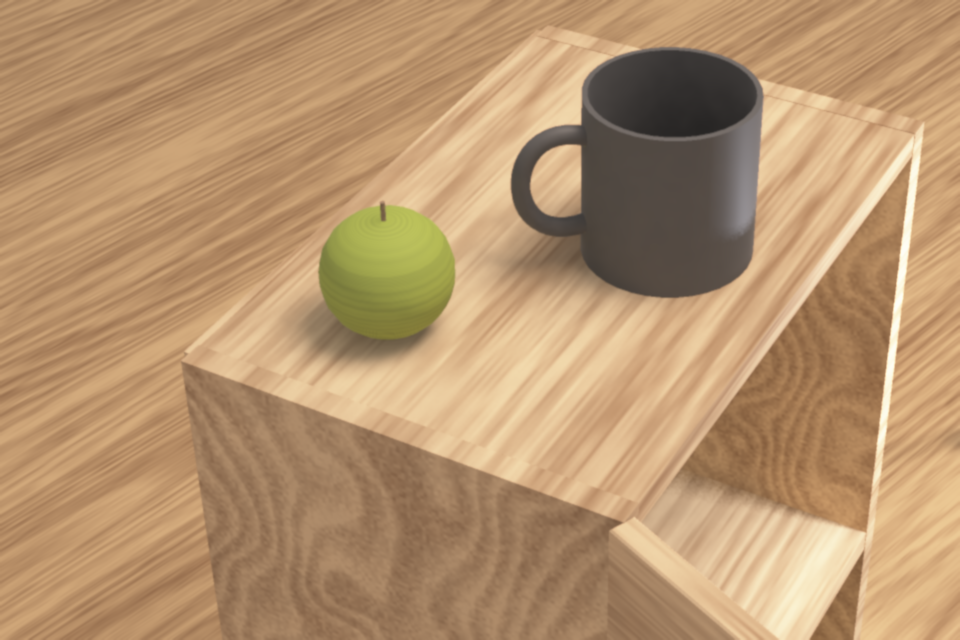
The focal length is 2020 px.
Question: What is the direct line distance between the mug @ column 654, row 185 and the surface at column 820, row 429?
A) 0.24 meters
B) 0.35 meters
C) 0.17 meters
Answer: B

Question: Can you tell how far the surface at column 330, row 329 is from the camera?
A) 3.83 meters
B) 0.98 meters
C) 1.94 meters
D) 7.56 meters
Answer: B

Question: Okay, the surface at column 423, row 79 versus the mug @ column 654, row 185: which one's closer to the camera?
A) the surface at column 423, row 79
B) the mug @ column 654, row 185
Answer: B

